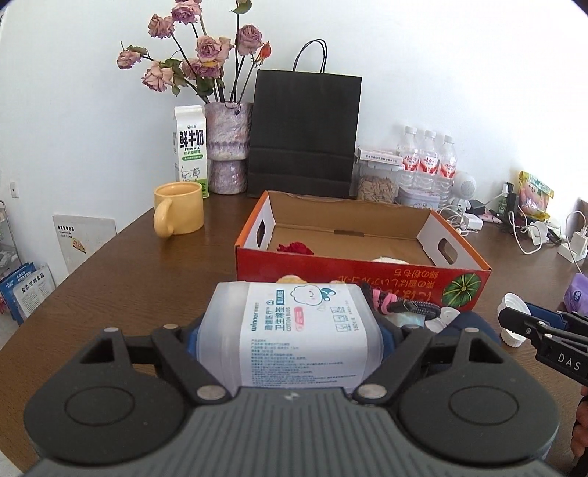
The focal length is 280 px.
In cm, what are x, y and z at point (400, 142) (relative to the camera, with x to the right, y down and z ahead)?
(30.3, -28.7, 69.0)

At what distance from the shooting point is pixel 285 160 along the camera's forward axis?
2.123 feet

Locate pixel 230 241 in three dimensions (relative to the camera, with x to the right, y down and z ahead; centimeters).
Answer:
(-10.8, -0.6, 46.7)

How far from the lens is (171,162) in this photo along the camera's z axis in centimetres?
77.4

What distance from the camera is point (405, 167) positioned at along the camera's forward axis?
67.9cm

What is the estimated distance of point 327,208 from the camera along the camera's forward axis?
0.506 m

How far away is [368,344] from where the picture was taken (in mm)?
99

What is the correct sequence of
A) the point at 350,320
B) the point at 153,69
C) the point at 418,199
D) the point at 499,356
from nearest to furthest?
the point at 499,356 < the point at 350,320 < the point at 153,69 < the point at 418,199

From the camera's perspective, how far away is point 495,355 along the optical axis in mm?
69

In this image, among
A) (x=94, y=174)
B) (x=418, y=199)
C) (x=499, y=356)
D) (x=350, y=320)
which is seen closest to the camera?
(x=499, y=356)

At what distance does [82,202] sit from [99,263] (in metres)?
0.750

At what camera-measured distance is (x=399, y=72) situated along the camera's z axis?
24.02 inches

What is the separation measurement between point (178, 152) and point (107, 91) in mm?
480

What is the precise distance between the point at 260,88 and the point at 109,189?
0.664 meters

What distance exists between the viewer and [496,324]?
11.80 inches

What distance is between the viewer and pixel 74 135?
0.735 m

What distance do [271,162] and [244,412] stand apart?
25.49 inches

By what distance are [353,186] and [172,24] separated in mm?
625

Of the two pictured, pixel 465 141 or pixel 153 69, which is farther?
pixel 465 141

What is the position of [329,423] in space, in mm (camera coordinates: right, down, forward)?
(8, 37, 49)

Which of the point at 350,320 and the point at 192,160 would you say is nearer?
the point at 350,320

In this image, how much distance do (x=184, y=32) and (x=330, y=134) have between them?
0.554 meters
